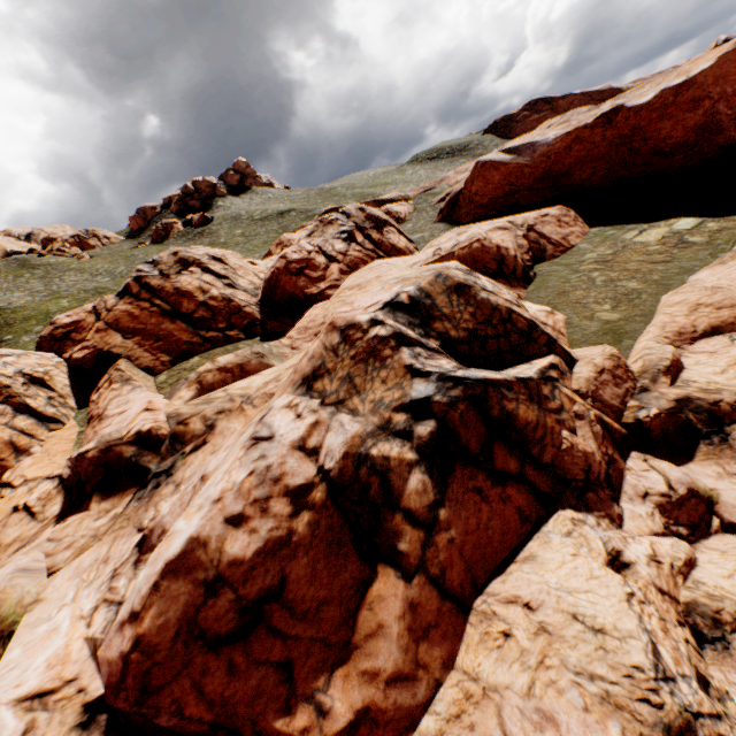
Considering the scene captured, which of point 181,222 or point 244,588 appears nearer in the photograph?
point 244,588

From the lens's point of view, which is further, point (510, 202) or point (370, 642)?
point (510, 202)

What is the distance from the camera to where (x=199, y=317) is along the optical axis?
27.9 m

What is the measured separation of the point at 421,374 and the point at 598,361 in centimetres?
679

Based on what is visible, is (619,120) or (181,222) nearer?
(619,120)

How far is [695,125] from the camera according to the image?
28984mm

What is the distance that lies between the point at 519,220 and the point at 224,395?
2410 cm

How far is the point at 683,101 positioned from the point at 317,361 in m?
36.9

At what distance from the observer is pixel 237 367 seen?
20531mm

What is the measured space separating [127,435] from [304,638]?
42.6ft

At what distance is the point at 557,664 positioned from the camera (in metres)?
5.89

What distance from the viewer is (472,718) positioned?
625cm

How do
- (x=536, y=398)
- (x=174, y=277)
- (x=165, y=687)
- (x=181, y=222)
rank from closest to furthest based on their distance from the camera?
1. (x=165, y=687)
2. (x=536, y=398)
3. (x=174, y=277)
4. (x=181, y=222)

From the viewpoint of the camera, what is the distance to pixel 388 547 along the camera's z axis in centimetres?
779

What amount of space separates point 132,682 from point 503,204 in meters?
42.1

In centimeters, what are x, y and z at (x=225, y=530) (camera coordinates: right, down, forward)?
(-286, 328, 741)

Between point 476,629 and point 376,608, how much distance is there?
6.50 ft

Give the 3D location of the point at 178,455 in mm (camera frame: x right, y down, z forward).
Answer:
(-7719, 3590, 15016)

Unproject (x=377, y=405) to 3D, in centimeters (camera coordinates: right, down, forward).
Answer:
(25, 96, 948)

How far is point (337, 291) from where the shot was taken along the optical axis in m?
26.6

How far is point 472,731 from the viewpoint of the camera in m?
6.13

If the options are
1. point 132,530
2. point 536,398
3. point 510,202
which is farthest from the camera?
point 510,202

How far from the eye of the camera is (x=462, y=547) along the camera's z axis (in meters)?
7.90
